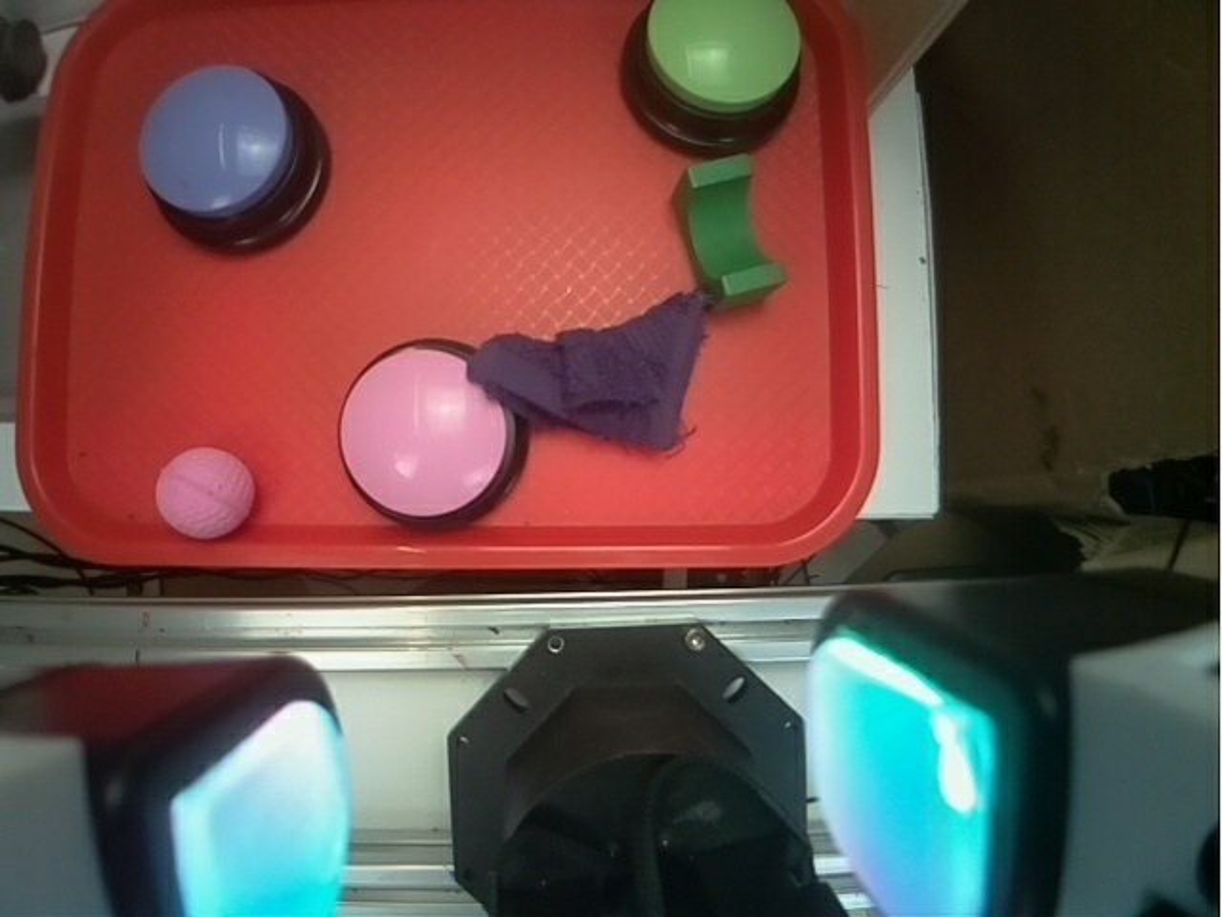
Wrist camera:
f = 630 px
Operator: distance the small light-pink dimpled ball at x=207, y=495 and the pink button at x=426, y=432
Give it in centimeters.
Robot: 10.0
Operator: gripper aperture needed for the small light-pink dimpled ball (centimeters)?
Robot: 4.1
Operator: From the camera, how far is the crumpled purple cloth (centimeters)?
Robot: 26.7
